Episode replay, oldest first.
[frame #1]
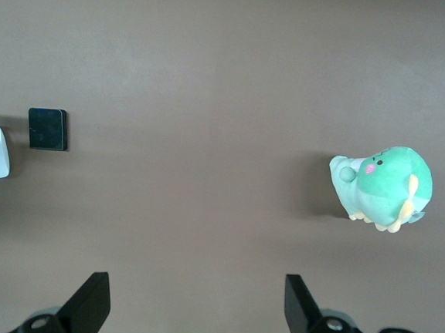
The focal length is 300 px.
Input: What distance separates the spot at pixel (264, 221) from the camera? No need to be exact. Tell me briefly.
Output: 25 inches.
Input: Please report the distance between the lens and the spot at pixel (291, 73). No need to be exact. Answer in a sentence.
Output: The spot at pixel (291, 73) sits about 23 inches away.
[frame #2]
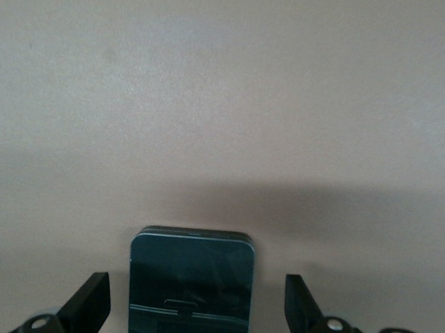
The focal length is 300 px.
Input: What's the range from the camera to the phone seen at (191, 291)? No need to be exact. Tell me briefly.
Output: Estimated at 7 inches.
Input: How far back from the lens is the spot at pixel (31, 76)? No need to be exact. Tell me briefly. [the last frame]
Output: Roughly 7 inches from the viewpoint.
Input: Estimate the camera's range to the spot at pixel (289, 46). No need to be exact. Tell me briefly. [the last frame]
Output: 7 inches.
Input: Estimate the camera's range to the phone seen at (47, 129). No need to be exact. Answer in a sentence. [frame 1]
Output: Its depth is about 24 inches.
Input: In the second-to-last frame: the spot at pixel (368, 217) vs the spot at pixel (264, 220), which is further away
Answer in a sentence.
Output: The spot at pixel (264, 220) sits farther back.
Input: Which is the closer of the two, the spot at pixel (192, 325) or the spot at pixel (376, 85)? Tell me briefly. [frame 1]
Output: Should be the spot at pixel (376, 85).
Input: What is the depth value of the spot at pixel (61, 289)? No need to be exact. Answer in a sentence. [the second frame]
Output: The spot at pixel (61, 289) sits about 7 inches away.
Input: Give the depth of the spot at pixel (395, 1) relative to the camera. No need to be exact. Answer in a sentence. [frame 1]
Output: It's 22 inches away.
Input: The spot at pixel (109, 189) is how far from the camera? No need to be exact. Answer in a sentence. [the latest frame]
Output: The camera is 7 inches from the spot at pixel (109, 189).
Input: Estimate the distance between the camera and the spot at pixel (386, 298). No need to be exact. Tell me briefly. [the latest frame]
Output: Approximately 7 inches.
